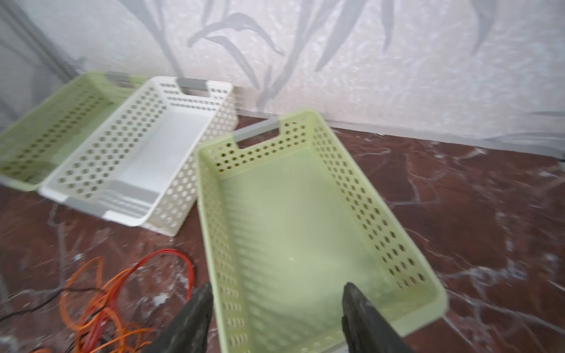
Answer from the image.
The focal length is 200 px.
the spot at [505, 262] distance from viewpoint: 0.26 m
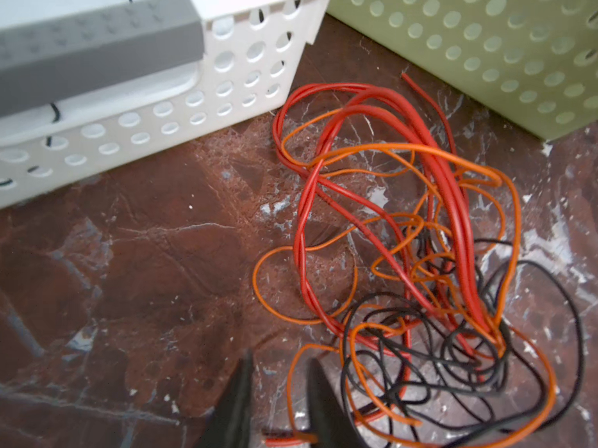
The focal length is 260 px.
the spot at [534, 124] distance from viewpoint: 0.21 m
